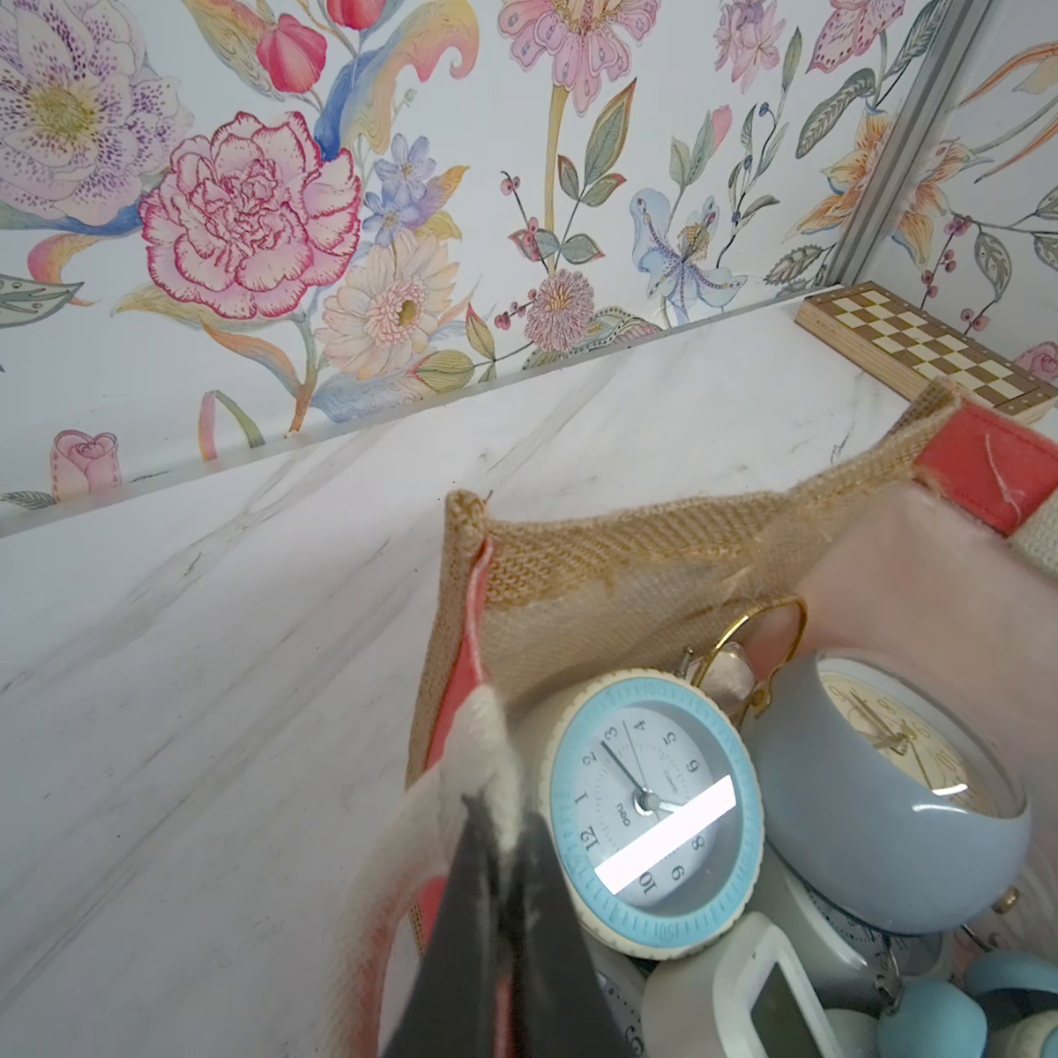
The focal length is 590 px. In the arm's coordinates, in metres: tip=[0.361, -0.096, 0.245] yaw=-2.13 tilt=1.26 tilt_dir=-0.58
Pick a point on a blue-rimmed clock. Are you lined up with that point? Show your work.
Blue-rimmed clock: pixel (649, 806)
Going straight down, the gripper lands at: (470, 1042)
Error right in the image ≈ 0.053 m
Error up in the image ≈ 0.042 m
Image right, in the arm's axes = (cos(yaw), sin(yaw)) = (cos(-2.13), sin(-2.13)) = (-0.531, -0.848)
Image up, in the arm's axes = (-sin(yaw), cos(yaw)) = (0.848, -0.531)
Move = error right × image right + error up × image up = 0.053 × (-0.531, -0.848) + 0.042 × (0.848, -0.531) = (0.007, -0.067) m
Target = tip + move = (0.361, -0.096) + (0.007, -0.067) = (0.368, -0.163) m
Distance to move = √(0.007² + (-0.067)²) = 0.067 m
Lined up (within 0.02 m)? 0.067 ≥ 0.02, so no
